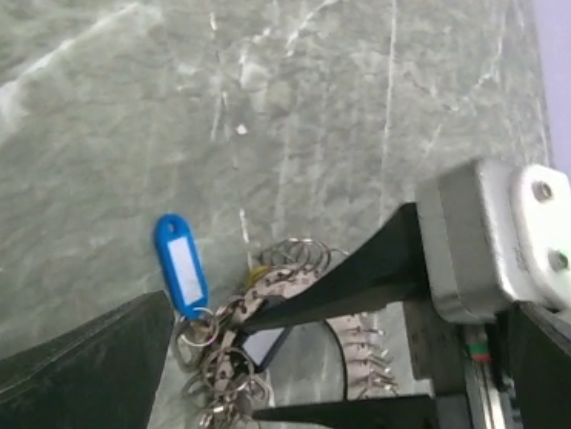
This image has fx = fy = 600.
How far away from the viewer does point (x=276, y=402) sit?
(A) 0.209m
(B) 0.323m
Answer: (B)
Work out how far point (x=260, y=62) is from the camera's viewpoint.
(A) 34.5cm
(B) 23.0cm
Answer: (A)
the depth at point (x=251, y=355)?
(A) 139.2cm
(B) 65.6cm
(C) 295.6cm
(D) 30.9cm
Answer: (D)
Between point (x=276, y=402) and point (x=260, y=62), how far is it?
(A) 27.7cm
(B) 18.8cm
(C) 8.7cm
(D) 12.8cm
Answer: (B)
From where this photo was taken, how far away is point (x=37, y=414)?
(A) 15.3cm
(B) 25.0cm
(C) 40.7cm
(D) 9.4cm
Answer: (D)
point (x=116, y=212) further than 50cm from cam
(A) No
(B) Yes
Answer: (A)
